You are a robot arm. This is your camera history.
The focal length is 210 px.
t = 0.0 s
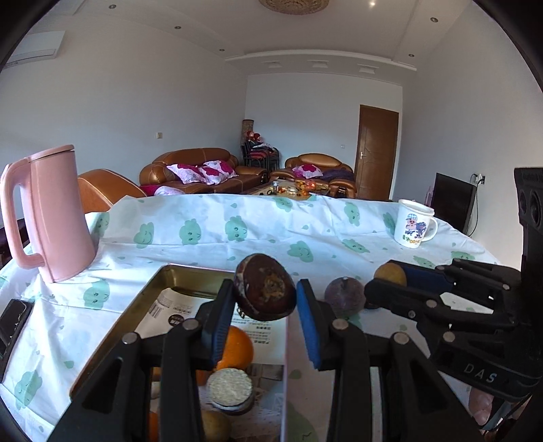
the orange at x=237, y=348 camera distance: 15 cm
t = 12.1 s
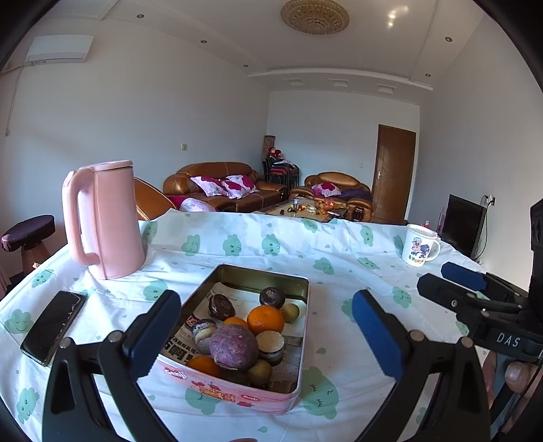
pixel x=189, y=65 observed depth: 220 cm
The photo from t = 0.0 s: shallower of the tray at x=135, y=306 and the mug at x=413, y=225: The tray
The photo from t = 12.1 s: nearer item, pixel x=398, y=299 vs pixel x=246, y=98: Pixel x=398, y=299
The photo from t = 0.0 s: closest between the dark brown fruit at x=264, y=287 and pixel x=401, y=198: The dark brown fruit at x=264, y=287
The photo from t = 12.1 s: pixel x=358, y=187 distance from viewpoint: 371 cm
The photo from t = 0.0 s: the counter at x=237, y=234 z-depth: 41 cm
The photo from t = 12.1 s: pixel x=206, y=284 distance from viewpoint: 29 cm
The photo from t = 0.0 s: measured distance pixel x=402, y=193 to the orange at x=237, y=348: 418 cm
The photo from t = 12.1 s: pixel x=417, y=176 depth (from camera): 337 cm
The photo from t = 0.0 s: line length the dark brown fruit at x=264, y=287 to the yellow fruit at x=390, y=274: 9 cm
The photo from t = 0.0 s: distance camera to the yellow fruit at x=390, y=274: 12 cm
